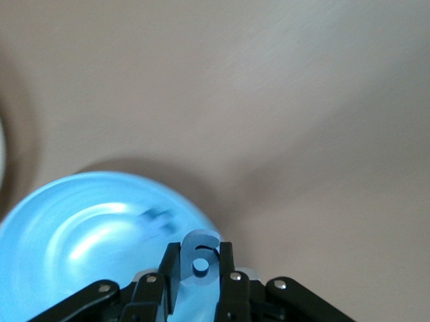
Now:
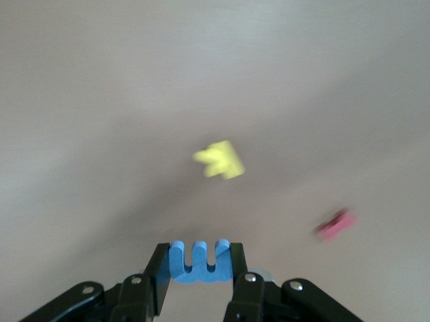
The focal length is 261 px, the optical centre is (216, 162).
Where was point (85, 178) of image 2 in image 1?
[366, 32]
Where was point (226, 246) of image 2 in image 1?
on the gripper
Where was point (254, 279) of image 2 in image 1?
on the gripper
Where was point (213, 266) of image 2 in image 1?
moved
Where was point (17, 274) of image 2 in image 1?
[281, 158]
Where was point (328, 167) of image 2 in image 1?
out of view
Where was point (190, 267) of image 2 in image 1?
moved
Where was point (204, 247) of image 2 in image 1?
moved
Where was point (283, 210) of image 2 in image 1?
out of view
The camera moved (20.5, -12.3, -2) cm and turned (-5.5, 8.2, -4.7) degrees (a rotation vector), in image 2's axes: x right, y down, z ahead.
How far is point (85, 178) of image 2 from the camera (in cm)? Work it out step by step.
Match in image 1: (366, 32)
Lens distortion: small
Without the rotation = (366, 32) rotated by (5.5, -8.2, 4.7) degrees = (336, 21)
Disparity in x = 336 - 85 = 251 px
Pixels from centre = 336 - 216 = 120 px
Depth = (focal length · move right - pixels from centre · move ahead) / disparity = (261 · 20.5 - 120 · (-2)) / 251 = (5350.5 - (-240)) / 251 = 5590.5 / 251 = 22.3 cm
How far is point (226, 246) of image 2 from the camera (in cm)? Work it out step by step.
Match in image 1: it moves with the camera, so can't triangulate
Depth by eye ≈ 14.9 cm
